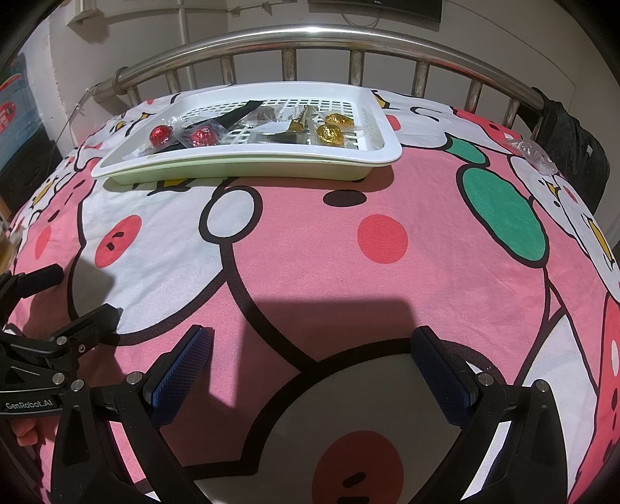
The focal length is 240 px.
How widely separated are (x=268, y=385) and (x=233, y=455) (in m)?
0.04

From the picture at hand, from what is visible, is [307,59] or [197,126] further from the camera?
[307,59]

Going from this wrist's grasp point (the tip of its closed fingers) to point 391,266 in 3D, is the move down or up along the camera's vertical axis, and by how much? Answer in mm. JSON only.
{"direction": "up", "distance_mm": 32}

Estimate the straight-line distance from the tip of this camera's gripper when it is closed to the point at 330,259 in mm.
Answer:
40

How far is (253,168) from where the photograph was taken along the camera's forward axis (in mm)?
176

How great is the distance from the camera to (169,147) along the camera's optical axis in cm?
19.5

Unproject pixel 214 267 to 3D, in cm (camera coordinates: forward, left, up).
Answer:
(13.8, 5.7, -0.5)

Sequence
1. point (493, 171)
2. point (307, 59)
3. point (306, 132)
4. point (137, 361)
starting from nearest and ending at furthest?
point (137, 361), point (306, 132), point (493, 171), point (307, 59)

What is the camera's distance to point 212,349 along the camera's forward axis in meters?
0.11

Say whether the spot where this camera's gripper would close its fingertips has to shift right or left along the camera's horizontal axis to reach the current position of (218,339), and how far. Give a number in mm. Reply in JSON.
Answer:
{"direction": "left", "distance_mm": 47}

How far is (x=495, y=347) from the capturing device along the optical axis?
0.10 meters

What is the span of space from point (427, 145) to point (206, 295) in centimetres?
28.2

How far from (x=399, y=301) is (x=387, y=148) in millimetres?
111

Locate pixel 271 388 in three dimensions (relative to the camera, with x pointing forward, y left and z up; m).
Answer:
(0.098, 0.017, -0.060)

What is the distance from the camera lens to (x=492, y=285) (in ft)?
0.42

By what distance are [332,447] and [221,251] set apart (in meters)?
0.13

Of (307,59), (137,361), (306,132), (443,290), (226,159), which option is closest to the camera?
(137,361)

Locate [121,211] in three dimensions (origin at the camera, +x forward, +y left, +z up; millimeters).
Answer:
(175, 180, 46)

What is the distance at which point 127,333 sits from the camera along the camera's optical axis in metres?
0.11

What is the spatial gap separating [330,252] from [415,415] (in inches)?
4.09

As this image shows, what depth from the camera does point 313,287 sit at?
0.427ft

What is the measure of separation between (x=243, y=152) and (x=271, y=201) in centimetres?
4.2

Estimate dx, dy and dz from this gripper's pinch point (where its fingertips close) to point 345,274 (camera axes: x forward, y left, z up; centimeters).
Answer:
(0.5, -2.0, 2.8)

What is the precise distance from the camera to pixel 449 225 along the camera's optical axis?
0.16m

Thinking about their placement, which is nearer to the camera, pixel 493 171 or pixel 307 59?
pixel 493 171

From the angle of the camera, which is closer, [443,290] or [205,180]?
[443,290]

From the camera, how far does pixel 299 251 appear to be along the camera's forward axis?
145mm
